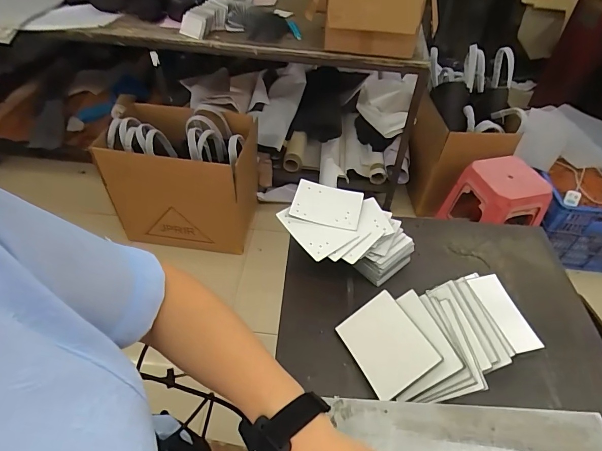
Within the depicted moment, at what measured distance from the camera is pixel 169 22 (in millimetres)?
1491

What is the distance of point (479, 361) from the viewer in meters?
0.408

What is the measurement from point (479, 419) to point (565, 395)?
136 mm

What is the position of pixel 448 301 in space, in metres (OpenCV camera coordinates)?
(0.183, 0.094, 0.460)

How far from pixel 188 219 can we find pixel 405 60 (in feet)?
3.652

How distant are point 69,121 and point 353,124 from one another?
1589mm

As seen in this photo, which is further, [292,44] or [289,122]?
[289,122]

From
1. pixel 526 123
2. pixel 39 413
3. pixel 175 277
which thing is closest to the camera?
pixel 39 413

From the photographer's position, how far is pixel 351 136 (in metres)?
2.006

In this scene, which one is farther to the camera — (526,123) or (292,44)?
(526,123)

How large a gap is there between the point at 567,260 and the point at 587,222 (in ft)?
0.816

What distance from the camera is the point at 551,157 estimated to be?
185.1 centimetres

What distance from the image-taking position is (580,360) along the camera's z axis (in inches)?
18.12

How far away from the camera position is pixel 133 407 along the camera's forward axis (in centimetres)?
26.1

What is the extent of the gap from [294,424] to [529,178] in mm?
1626

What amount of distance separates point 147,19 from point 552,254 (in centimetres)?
166.6

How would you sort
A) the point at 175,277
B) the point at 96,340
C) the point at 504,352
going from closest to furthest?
the point at 96,340
the point at 175,277
the point at 504,352

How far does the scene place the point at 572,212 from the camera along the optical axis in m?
1.675

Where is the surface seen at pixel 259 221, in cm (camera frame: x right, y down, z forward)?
(-21.2, -2.2, 188.8)

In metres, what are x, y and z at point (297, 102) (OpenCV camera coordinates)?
(-0.018, -0.661, 2.003)

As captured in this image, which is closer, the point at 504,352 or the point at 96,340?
the point at 96,340

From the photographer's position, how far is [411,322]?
0.445 metres

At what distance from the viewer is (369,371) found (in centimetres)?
43.2
